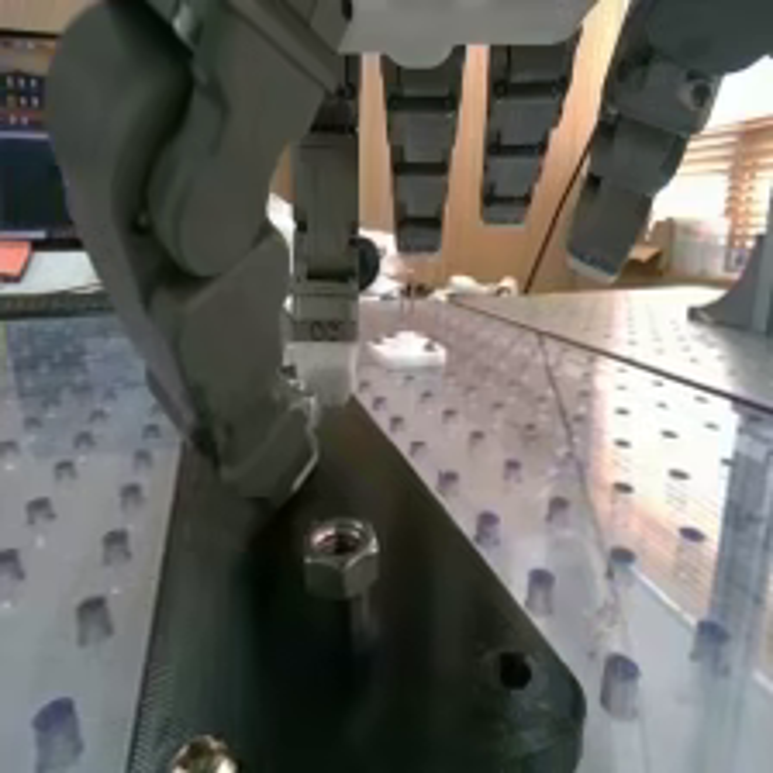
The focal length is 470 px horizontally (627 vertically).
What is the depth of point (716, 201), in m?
2.66
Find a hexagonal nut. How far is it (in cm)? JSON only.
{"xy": [346, 564], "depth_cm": 8.0}
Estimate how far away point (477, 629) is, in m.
0.09
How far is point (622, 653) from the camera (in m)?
0.09
